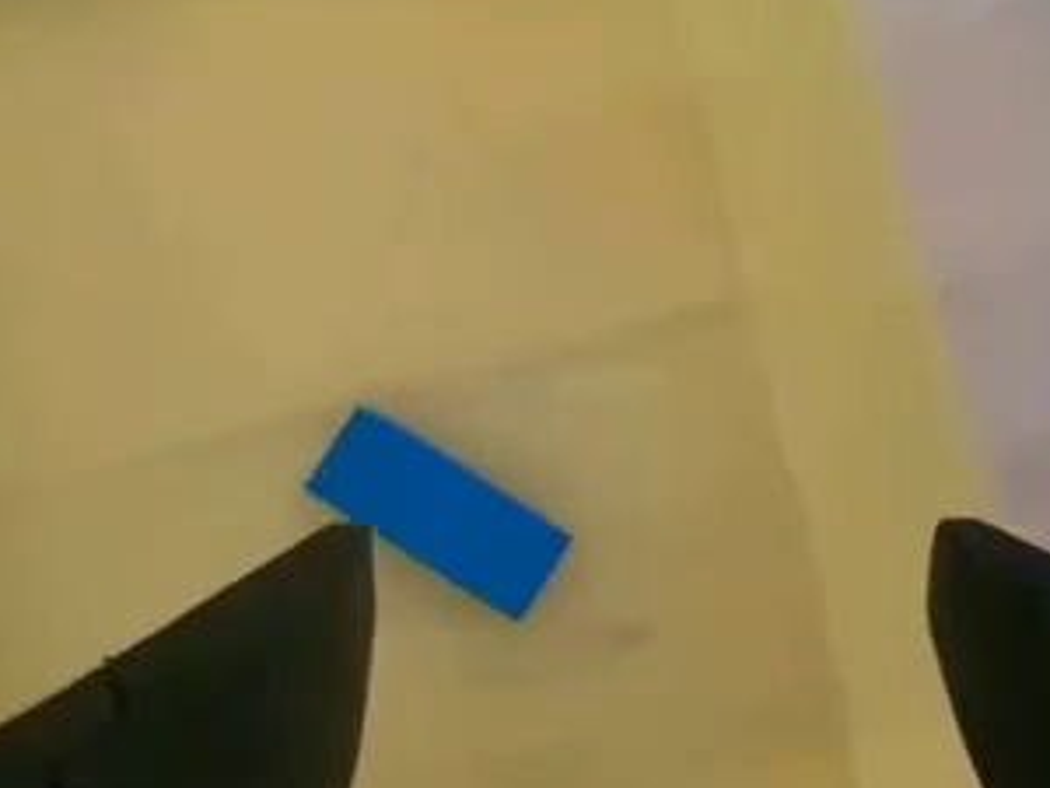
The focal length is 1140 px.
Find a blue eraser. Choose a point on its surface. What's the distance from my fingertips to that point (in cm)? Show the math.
Where the fingertips would meet: at (660, 580), depth ≈ 11.0 cm
Blue eraser: at (393, 481), depth ≈ 22.2 cm
Ahead = object depth - fingertip depth = 22.2 - 11.0 = 11.2 cm
Right of the fingertips ≈ -4.2 cm
Down from the fingertips ≈ 0.0 cm
Total distance = √(ahead² + right² + down²) = √(11.2² + (-4.2)² + 0.0²) = 12.0 cm
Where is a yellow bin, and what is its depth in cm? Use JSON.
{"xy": [239, 85], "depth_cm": 23.6}
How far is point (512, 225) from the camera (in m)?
0.237
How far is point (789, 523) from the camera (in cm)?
23.3
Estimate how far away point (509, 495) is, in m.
0.228
